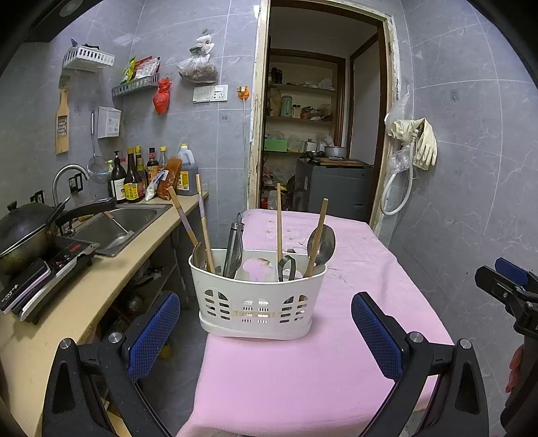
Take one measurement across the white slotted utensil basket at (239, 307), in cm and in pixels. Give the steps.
Actual span: about 17.1 cm
Opposite edges: (195, 290), (317, 297)
Apparent span = sqrt((317 - 195)^2 + (297 - 290)^2) = 122 px
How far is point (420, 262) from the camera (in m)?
0.788
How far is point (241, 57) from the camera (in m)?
0.713
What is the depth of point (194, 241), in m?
0.275
